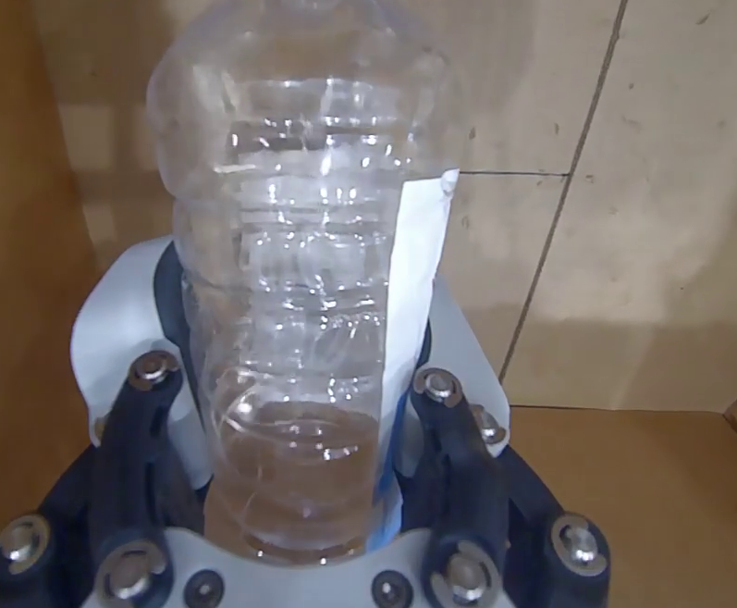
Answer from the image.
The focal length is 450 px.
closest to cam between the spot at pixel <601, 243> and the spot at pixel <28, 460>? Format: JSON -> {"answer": "spot at pixel <28, 460>"}
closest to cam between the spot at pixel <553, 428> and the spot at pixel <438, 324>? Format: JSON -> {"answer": "spot at pixel <438, 324>"}
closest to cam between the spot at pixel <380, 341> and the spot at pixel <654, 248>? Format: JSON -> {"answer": "spot at pixel <380, 341>"}
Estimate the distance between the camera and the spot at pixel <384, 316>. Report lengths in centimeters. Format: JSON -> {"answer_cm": 9.1}
